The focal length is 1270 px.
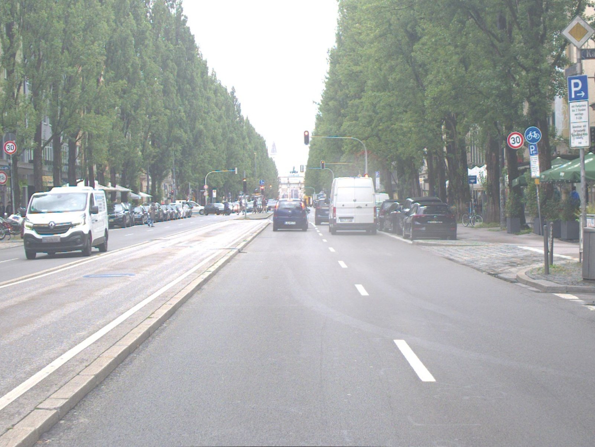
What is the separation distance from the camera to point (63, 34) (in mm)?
76126

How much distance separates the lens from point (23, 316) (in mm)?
15532

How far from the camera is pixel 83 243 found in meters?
36.4

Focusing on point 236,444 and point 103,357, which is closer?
point 236,444

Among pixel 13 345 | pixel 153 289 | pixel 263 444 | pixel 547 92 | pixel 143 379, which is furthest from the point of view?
pixel 547 92

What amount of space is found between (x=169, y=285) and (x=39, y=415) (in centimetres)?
1231

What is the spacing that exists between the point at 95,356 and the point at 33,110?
61428 mm

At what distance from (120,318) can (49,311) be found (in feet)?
4.74

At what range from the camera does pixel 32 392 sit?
9414 millimetres

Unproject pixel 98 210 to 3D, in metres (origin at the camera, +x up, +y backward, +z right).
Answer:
(0.39, -37.05, -5.81)

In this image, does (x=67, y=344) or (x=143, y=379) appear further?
(x=67, y=344)

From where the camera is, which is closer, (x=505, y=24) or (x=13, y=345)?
(x=13, y=345)

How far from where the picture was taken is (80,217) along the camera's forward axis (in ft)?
120

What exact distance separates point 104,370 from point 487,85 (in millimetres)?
47209

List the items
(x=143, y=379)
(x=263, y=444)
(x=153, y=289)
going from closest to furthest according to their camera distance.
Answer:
(x=263, y=444), (x=143, y=379), (x=153, y=289)

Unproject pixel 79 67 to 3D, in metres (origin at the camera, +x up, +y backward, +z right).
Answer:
(9.34, -76.73, -13.17)

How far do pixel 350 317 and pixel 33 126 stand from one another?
5577 centimetres

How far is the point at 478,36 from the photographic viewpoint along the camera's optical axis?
2205 inches

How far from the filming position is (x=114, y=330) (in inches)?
541

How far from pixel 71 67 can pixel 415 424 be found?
70354 millimetres

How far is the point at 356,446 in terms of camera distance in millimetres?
7944

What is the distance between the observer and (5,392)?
9.42 m

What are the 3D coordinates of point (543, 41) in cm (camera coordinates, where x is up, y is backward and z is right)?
(672, -4769, 917)
